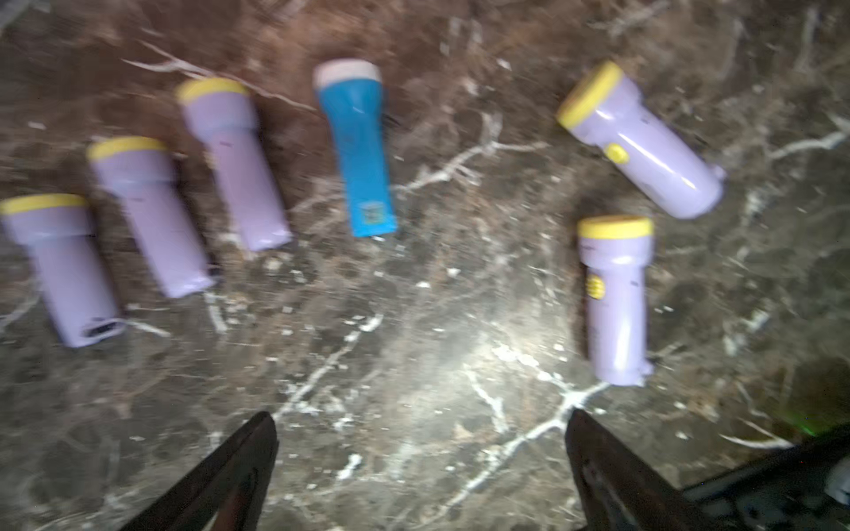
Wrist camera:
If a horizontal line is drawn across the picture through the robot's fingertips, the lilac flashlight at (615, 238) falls above it.
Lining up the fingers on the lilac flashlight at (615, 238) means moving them 0.141 metres to the right and 0.004 metres up.
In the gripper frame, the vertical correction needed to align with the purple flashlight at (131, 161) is 0.047 metres up.
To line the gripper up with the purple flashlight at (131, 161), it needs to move 0.217 metres to the left.
